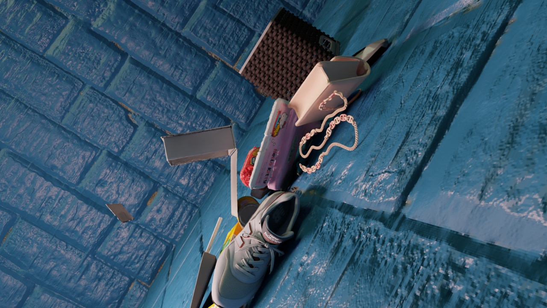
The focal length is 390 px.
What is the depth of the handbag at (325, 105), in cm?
76.9
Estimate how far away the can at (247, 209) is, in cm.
97.3
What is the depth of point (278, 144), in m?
0.85
